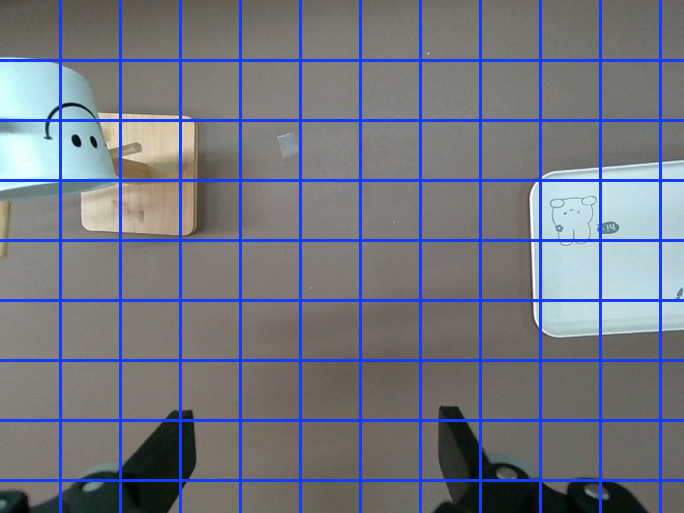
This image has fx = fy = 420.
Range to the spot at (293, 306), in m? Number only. 0.577
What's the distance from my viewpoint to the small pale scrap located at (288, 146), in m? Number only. 0.555
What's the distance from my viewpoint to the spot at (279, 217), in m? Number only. 0.565
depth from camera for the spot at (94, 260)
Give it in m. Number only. 0.589
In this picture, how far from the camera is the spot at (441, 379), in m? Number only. 0.575
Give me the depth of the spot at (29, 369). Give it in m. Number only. 0.613
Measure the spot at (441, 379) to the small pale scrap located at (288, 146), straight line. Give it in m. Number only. 0.382
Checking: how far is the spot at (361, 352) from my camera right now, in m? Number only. 0.578
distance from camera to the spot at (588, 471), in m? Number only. 0.576
